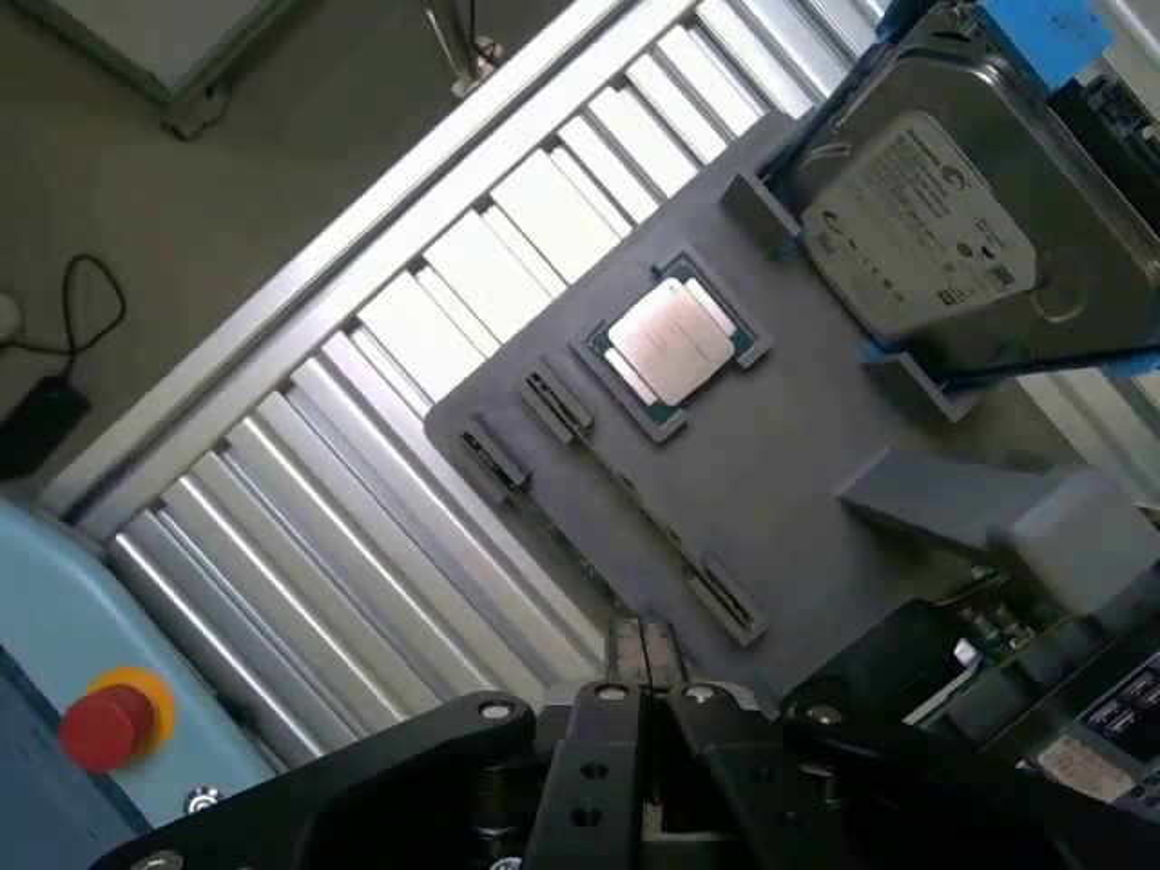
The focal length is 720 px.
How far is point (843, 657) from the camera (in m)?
0.28
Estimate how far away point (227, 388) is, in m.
0.32
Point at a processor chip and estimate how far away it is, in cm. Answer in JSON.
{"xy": [671, 345], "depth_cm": 29.3}
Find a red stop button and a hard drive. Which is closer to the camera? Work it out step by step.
Red stop button: at (106, 720), depth: about 26.4 cm
Hard drive: at (925, 218), depth: about 21.2 cm
Depths: 21.2 < 26.4
Answer: hard drive
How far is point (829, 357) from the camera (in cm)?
30.6
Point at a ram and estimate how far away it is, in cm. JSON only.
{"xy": [635, 495], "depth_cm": 30.4}
